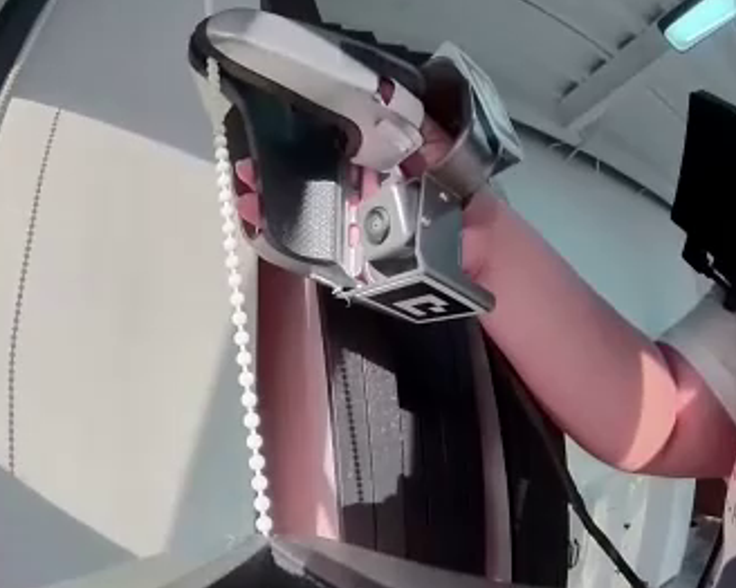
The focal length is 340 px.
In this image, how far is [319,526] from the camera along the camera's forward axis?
0.240 m

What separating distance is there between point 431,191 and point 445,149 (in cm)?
3.2

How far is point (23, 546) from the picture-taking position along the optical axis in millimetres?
105

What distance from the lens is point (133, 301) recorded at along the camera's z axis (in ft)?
0.643

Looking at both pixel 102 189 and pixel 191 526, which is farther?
pixel 102 189

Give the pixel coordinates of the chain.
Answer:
(236, 299)

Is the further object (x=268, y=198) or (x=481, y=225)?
(x=481, y=225)

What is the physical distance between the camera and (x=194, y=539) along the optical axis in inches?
6.37

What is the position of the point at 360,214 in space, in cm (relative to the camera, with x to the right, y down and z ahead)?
(-0.4, -4.6, 20.4)

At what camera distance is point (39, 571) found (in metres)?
0.102

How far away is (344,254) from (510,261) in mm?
109

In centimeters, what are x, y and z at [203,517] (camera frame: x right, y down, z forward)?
(-10.1, 14.5, 16.9)

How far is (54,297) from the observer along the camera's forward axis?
17.4cm

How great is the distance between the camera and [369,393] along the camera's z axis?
30.4 cm

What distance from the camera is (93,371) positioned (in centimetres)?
17.0

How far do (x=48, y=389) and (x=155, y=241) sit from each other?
133 mm

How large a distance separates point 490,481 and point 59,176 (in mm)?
607

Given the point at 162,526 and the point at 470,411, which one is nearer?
the point at 162,526
